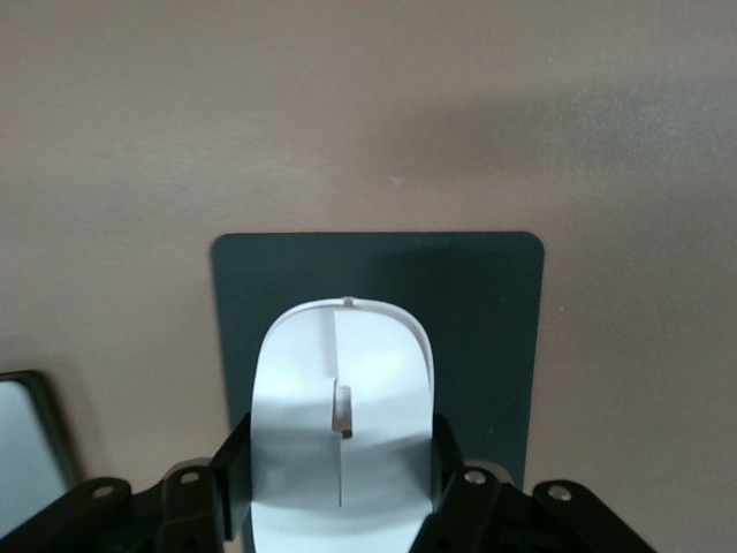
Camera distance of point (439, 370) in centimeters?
23.4

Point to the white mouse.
(341, 392)

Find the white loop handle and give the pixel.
Not found

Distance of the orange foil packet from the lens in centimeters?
Orange foil packet not visible

